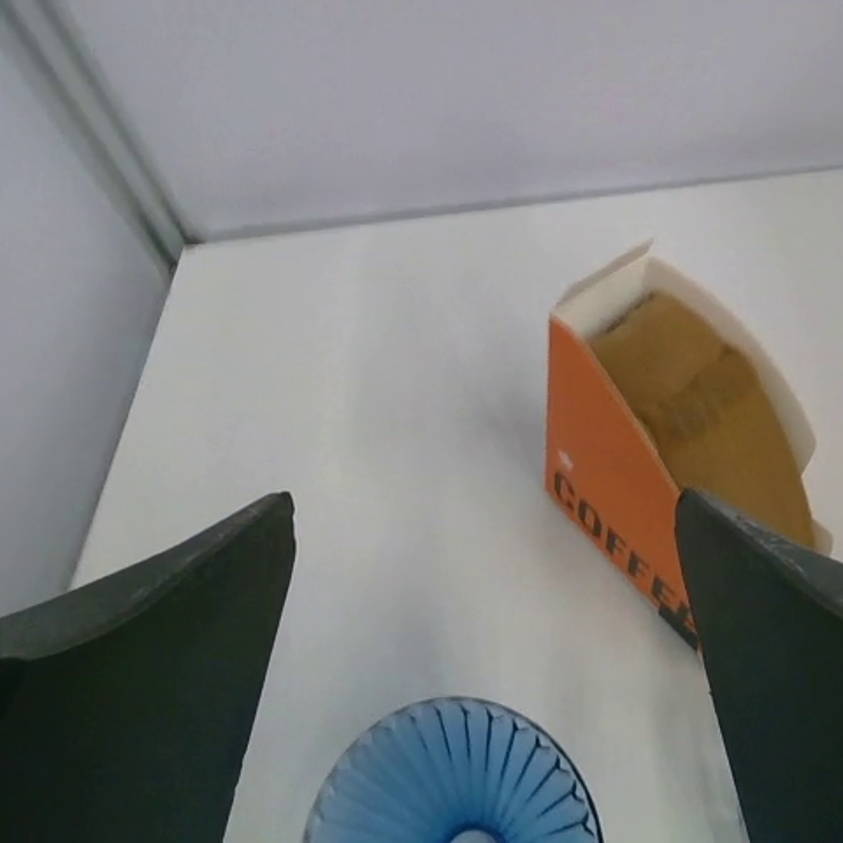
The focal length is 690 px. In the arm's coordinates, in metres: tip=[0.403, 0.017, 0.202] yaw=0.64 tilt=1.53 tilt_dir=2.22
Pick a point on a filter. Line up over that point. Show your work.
Filter: pixel (457, 768)
Going straight down, the gripper lands at: (547, 727)
Gap right in the picture ≈ -0.030 m
Gap up in the picture ≈ -0.025 m
Picture right, in the arm's axes = (cos(yaw), sin(yaw)) = (cos(0.64), sin(0.64)) = (0.802, 0.597)
Picture up, in the arm's axes = (-sin(yaw), cos(yaw)) = (-0.597, 0.802)
Move = gap right * picture right + gap up * picture up = -0.030 * (0.802, 0.597) + (-0.025) * (-0.597, 0.802) = (-0.009, -0.038) m
Target = tip + move = (0.403, 0.017) + (-0.009, -0.038) = (0.394, -0.021) m
Distance to move = sqrt((-0.009)^2 + (-0.038)^2) = 0.039 m
Lined up already (within 0.02 m)? 0.039 >= 0.02, so no
